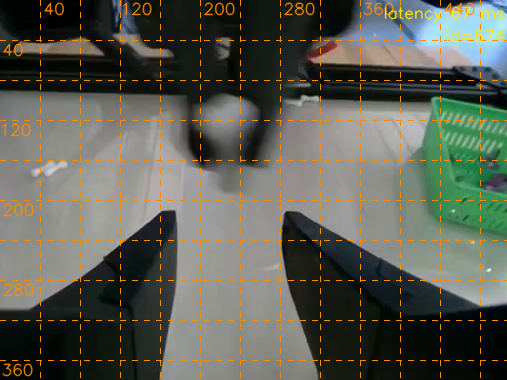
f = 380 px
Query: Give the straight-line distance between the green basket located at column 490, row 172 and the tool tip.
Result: Roughly 0.440 m.
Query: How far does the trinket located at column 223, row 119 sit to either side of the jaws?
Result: Left by 0.007 m.
